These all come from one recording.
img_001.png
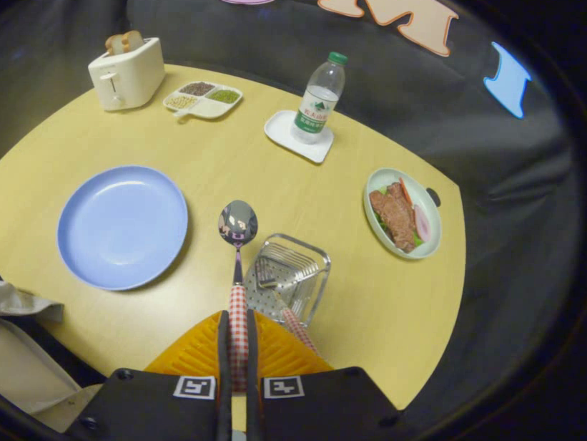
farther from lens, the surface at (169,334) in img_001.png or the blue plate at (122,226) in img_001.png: the blue plate at (122,226) in img_001.png
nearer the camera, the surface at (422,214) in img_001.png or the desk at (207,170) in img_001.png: the desk at (207,170) in img_001.png
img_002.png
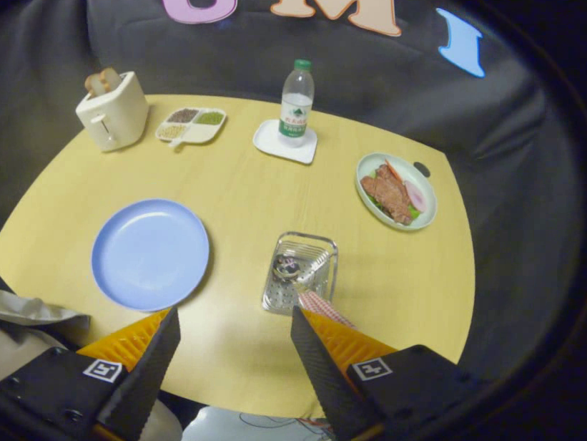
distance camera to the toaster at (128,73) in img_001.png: 288 mm
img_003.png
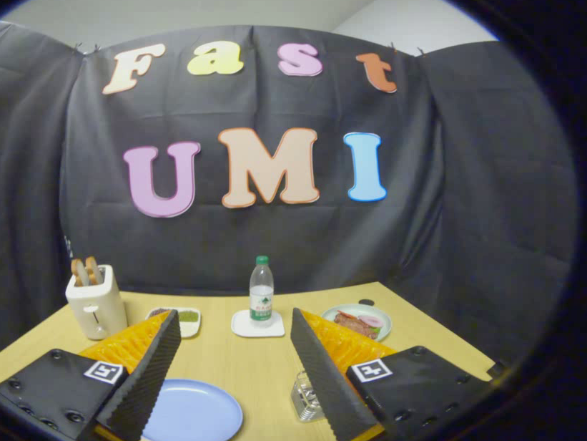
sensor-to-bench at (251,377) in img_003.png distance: 370 mm
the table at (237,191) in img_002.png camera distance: 428 mm
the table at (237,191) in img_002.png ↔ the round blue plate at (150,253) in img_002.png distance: 205 mm
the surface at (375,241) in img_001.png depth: 400 mm
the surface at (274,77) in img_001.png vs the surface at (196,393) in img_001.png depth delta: 512 mm
